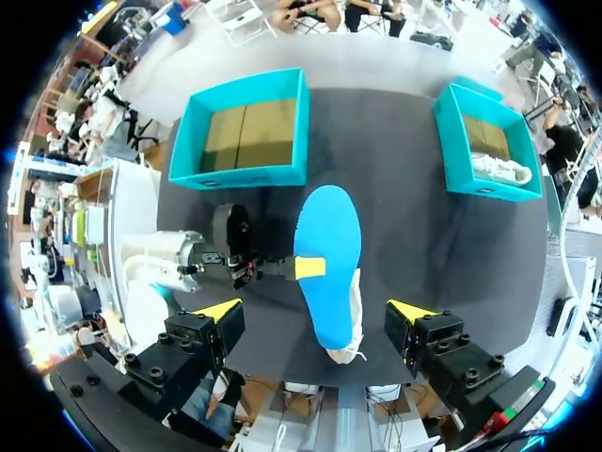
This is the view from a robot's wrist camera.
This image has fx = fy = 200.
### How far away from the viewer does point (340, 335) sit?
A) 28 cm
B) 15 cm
A)

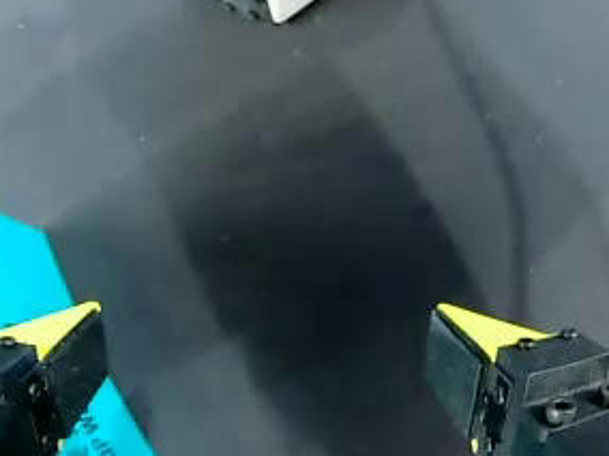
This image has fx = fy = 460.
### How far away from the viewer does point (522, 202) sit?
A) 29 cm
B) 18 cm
A)

